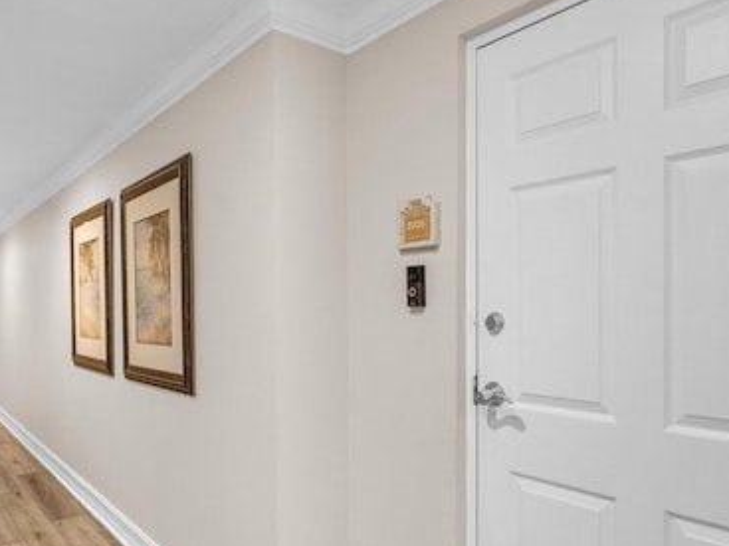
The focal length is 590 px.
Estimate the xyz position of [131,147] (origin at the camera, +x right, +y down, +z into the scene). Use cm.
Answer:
(-123, -65, 307)

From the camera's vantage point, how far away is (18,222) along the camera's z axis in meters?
5.45

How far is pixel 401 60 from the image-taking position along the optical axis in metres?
2.00

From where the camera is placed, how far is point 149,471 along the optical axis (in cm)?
279

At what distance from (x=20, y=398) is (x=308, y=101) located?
4.85 metres

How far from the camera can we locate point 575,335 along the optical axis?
1545 mm

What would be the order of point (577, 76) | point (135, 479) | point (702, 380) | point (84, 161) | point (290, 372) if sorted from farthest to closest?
point (84, 161) → point (135, 479) → point (290, 372) → point (577, 76) → point (702, 380)

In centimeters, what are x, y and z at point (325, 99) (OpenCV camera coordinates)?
(-15, -60, 214)

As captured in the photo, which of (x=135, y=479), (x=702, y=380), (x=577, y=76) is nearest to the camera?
(x=702, y=380)

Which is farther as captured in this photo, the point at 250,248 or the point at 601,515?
the point at 250,248

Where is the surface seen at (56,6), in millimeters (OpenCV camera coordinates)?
(-1061, -907, 2022)

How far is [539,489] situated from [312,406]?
0.79 meters

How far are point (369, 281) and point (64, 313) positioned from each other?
3.12m

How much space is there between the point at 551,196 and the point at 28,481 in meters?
4.26

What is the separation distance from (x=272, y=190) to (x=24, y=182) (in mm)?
3486

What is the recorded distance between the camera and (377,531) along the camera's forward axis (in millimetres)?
1971

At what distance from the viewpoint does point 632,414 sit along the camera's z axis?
4.68 ft

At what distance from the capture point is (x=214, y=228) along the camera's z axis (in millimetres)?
2291

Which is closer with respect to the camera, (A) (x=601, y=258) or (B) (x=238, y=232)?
(A) (x=601, y=258)

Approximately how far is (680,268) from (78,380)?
372 cm

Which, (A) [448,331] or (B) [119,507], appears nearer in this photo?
(A) [448,331]

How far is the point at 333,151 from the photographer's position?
2.13 meters

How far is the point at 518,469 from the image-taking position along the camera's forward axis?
1.63 meters
